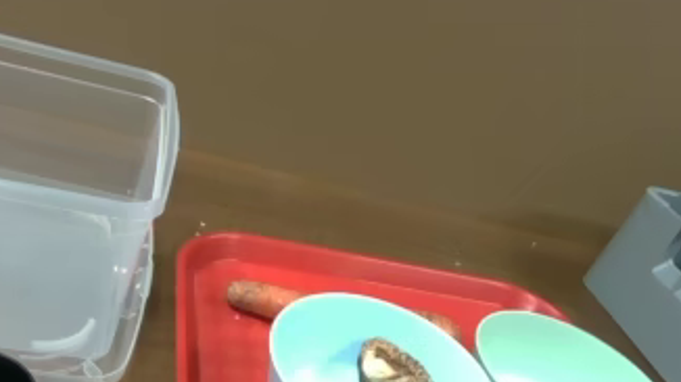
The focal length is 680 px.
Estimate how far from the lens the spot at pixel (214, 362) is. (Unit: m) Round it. 0.36 m.
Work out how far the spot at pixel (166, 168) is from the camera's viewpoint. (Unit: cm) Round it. Estimated at 32 cm.
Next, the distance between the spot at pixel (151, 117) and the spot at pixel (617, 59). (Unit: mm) approx 422 mm
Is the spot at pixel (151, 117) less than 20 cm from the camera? no
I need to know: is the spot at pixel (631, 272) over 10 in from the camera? yes
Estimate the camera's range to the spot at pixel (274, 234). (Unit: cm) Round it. 51 cm or so.
